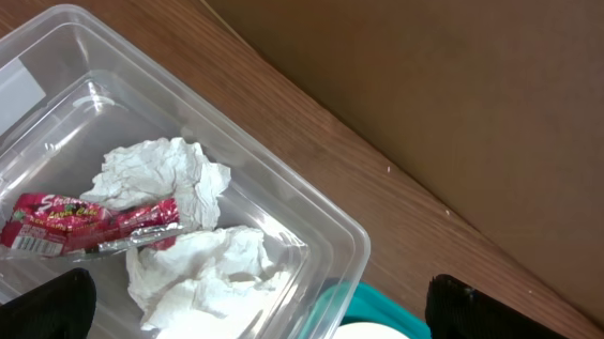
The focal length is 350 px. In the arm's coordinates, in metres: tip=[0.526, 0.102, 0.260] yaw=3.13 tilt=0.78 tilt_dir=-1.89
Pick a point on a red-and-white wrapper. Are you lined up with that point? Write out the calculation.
Red-and-white wrapper: pixel (60, 225)
Where the gripper would land if lowered straight down: (184, 272)
Offset right in the picture ≈ -0.104 m
Offset up in the picture ≈ 0.037 m
Picture right, in the arm's axes = (cos(yaw), sin(yaw)) = (cos(3.13), sin(3.13)) = (-1.000, 0.012)
Picture up, in the arm's axes = (-sin(yaw), cos(yaw)) = (-0.012, -1.000)
Move = offset right * picture right + offset up * picture up = -0.104 * (-1.000, 0.012) + 0.037 * (-0.012, -1.000) = (0.104, -0.038) m
New position = tip + move = (0.526, 0.102) + (0.104, -0.038) = (0.630, 0.064) m
Length of the move = sqrt(0.104^2 + (-0.038)^2) = 0.111 m
Lined up (within 0.02 m)? 0.111 >= 0.02, so no
